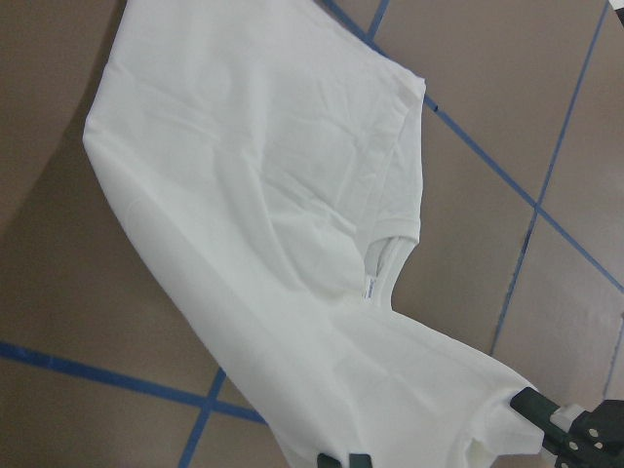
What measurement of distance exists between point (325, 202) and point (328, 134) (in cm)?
6.7

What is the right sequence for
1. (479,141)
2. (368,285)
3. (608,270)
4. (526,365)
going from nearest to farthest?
(368,285), (479,141), (526,365), (608,270)

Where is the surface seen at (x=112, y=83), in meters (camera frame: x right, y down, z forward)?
(-0.151, -0.116, 0.341)

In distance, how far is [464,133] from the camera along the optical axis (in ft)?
1.913

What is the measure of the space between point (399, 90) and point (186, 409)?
0.388 m

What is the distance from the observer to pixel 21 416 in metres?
0.331

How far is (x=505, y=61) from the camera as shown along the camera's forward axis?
2.054 ft

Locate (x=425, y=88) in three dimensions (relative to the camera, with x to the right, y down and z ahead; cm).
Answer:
(13.4, -17.7, 53.9)

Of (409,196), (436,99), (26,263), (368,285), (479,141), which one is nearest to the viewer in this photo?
(26,263)

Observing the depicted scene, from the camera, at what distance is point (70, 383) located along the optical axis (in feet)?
1.142

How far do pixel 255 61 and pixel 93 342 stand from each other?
0.892 ft

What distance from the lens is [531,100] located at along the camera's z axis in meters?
0.669

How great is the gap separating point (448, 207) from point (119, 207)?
1.311 ft

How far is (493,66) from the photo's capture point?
61.3 centimetres

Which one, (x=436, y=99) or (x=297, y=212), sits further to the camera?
(x=436, y=99)

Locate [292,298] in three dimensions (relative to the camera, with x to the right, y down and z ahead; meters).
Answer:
(-0.018, 0.055, 0.403)

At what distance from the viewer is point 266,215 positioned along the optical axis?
0.398 m

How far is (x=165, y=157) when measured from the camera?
0.357 meters

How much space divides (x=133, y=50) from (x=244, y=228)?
163 mm

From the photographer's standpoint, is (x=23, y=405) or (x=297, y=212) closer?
(x=23, y=405)

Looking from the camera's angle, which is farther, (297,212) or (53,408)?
(297,212)

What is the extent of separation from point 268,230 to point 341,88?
0.170 metres

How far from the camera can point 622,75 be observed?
0.825m
